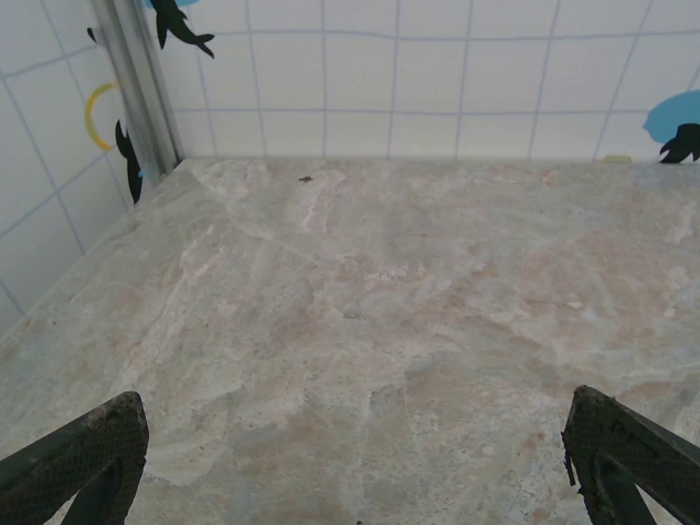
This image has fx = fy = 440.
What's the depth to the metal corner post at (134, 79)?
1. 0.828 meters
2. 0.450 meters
2. 0.450 meters

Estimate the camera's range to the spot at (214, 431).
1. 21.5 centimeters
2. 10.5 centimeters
1. 21.5 centimeters

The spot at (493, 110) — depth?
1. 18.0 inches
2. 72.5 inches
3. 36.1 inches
1. 18.0 inches

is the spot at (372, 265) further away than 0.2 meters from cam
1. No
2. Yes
2. Yes

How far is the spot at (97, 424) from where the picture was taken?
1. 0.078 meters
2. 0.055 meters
1. 0.078 meters

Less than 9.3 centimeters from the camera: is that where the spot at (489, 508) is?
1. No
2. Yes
1. No

